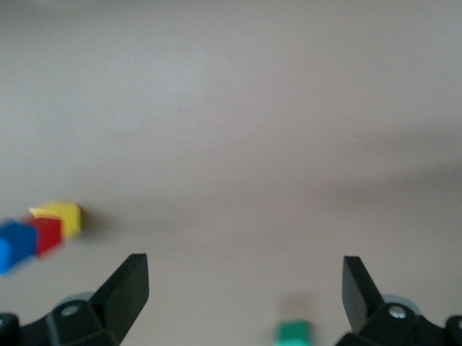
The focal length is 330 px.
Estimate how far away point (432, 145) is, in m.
0.498
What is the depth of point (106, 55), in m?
0.534
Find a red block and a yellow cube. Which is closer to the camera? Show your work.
Red block: at (49, 227), depth ~ 51.0 cm
Yellow cube: at (68, 211), depth ~ 56.5 cm
Comparison: 51.0 < 56.5
Closer: red block
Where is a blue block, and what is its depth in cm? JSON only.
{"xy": [14, 237], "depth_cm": 45.8}
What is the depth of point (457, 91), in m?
0.482
